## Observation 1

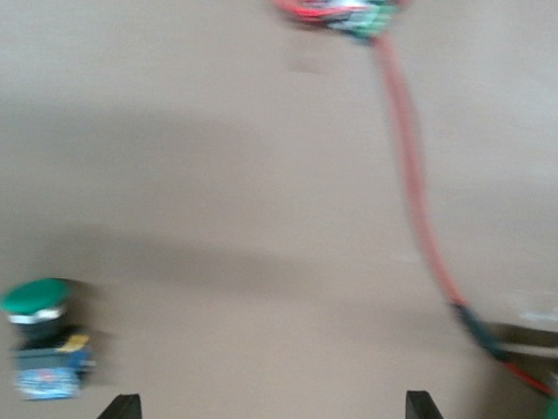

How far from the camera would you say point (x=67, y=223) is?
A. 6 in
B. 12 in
B

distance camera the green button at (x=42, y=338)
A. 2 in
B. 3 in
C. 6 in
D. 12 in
D

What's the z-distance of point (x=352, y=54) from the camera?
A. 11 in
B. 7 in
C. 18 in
A

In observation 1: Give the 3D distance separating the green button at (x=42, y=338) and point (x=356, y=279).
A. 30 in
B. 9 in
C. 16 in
B

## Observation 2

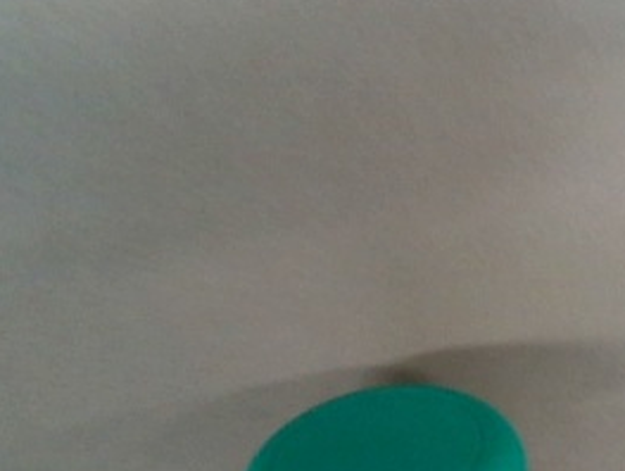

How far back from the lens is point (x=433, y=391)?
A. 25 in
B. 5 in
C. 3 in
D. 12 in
B

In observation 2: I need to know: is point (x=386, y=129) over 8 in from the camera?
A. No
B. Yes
A

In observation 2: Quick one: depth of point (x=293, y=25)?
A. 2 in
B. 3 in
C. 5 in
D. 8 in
C

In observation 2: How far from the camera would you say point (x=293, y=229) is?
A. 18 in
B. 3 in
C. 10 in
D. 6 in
D

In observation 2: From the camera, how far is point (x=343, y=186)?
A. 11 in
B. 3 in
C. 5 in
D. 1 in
C

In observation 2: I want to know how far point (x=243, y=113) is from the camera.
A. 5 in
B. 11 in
A

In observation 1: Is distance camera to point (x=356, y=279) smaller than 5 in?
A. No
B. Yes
A

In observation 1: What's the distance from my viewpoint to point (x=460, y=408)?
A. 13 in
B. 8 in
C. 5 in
A

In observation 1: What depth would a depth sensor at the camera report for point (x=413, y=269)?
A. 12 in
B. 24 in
A

